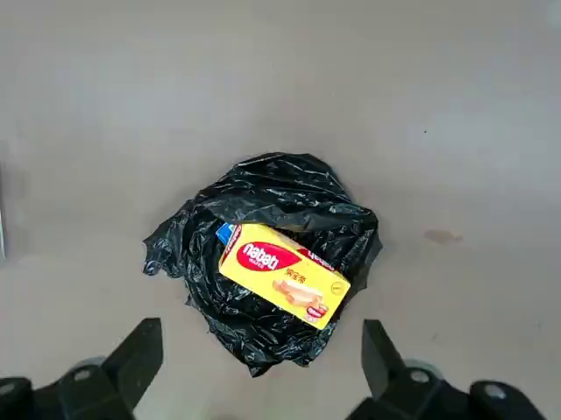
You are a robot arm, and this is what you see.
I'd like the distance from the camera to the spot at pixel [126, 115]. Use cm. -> about 57.6 centimeters
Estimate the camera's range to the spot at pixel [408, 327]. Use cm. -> about 66.7 centimeters
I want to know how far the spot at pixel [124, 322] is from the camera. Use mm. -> about 660 millimeters
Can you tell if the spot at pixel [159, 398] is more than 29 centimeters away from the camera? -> yes
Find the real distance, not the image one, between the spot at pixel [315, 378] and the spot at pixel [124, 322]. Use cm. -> about 39.4 centimeters
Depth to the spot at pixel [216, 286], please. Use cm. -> about 63.7 centimeters
